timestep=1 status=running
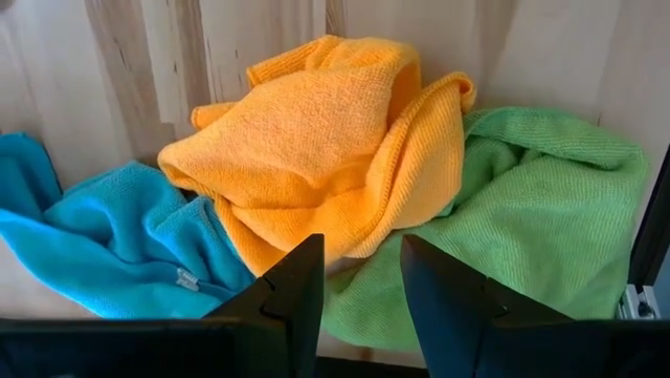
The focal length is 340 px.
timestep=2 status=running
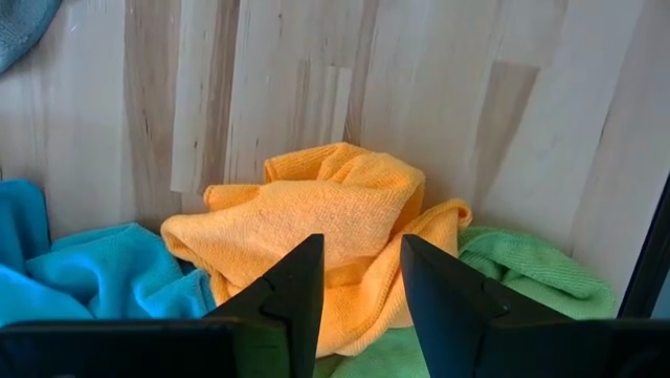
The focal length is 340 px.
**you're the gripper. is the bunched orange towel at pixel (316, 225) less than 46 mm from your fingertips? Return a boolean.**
False

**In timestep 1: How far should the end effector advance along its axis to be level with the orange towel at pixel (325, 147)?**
Approximately 103 mm.

